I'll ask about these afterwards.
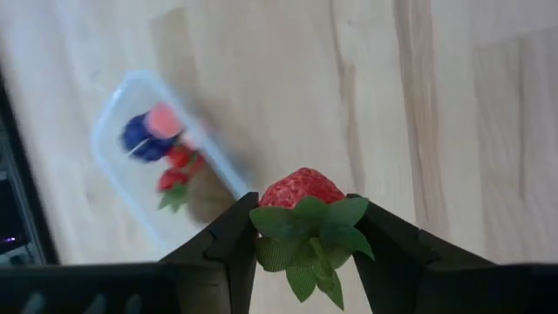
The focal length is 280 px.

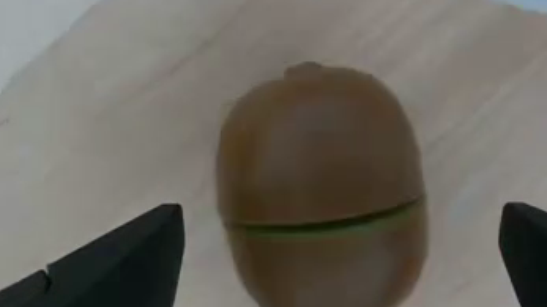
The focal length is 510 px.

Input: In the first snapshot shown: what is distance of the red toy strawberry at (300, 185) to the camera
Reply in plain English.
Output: From where the picture was taken, the red toy strawberry at (300, 185) is about 95 mm away.
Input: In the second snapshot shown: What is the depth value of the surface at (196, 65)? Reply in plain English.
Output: As far as I can tell, the surface at (196, 65) is 143 mm from the camera.
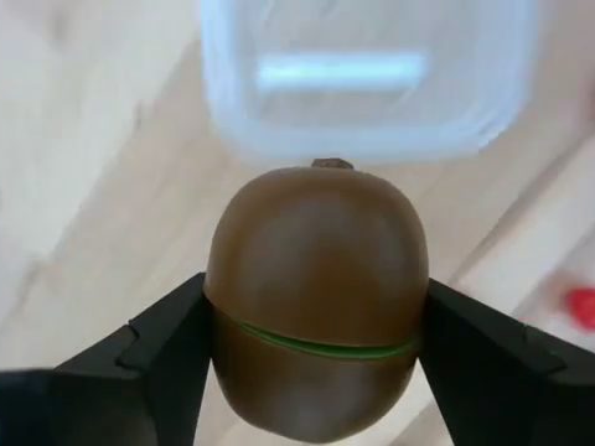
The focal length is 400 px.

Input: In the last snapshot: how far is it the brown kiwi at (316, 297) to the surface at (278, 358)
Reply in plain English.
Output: The distance of the brown kiwi at (316, 297) from the surface at (278, 358) is about 15 mm.
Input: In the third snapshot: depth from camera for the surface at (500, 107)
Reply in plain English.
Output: The surface at (500, 107) sits 215 mm from the camera.
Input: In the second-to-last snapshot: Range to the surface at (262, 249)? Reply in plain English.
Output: The surface at (262, 249) sits 115 mm from the camera.
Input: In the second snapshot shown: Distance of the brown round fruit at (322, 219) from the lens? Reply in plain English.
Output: The distance from the camera to the brown round fruit at (322, 219) is 110 mm.
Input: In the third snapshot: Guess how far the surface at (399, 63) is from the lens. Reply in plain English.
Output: The estimated depth of the surface at (399, 63) from the camera is 204 mm.
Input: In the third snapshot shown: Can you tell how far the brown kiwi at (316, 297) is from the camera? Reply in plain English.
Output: The camera sees the brown kiwi at (316, 297) at a depth of 79 mm.
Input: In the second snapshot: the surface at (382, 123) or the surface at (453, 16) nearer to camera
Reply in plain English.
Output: Depth-wise, of the surface at (382, 123) and the surface at (453, 16), the nearer is the surface at (382, 123).
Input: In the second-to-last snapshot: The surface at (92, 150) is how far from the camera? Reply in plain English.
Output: Looking through the camera, the surface at (92, 150) is about 147 mm away.
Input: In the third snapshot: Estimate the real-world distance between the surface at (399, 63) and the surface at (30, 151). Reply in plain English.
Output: The straight-line distance between the surface at (399, 63) and the surface at (30, 151) is 190 mm.
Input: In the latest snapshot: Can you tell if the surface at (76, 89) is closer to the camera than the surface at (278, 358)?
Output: No
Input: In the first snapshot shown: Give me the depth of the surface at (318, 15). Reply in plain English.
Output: The camera sees the surface at (318, 15) at a depth of 228 mm.
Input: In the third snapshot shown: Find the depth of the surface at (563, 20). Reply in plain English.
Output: The surface at (563, 20) lies at roughly 208 mm from the camera.
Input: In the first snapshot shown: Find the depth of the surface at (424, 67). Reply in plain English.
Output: The distance from the camera to the surface at (424, 67) is 206 mm.
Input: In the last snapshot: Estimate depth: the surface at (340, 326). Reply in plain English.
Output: The estimated depth of the surface at (340, 326) from the camera is 79 mm.
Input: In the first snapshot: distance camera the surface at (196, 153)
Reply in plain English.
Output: The depth of the surface at (196, 153) is 277 mm.
